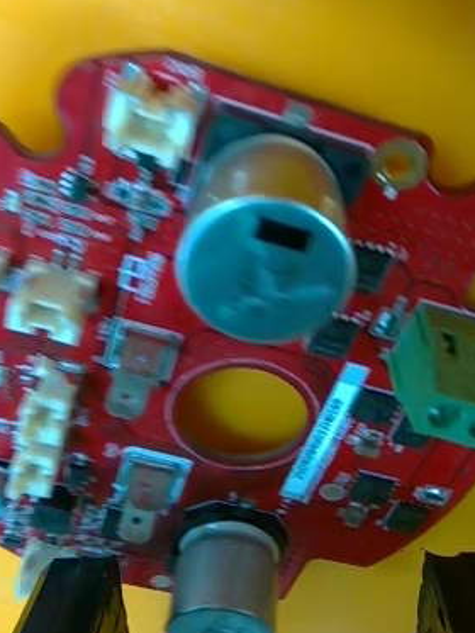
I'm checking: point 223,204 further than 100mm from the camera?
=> no
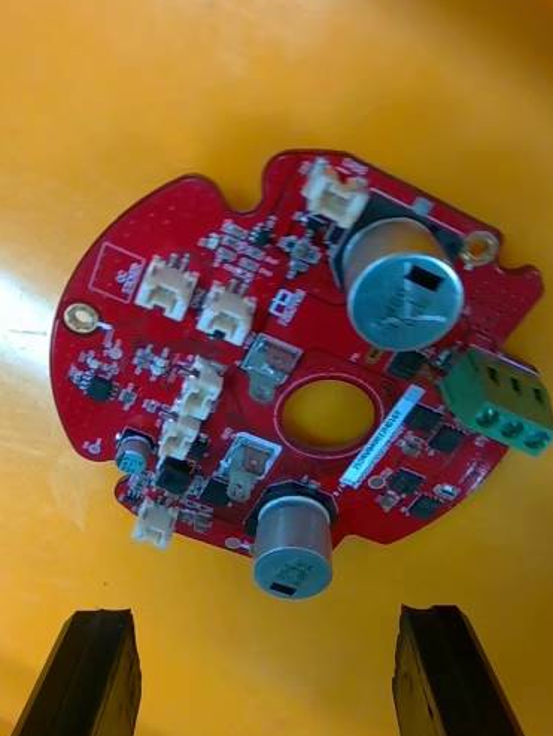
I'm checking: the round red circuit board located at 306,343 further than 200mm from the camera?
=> no
